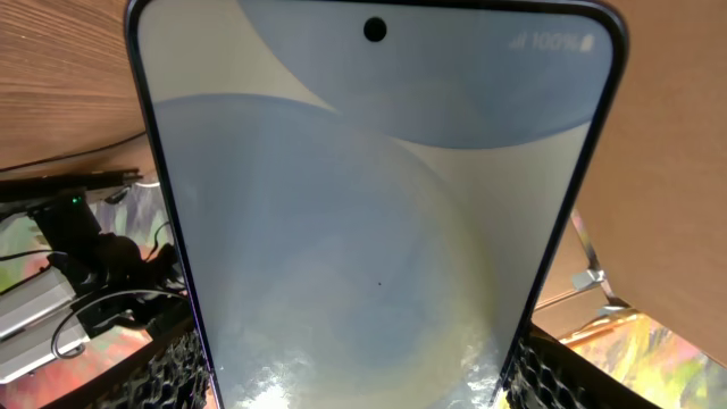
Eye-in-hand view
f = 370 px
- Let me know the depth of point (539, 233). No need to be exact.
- Point (539, 233) sits about 7 cm away.
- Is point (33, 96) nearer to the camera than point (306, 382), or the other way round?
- Point (306, 382).
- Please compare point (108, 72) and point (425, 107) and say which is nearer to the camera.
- Point (425, 107) is closest.
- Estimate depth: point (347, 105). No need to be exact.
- I'd estimate 6 cm.
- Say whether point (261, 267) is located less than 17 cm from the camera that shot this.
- Yes
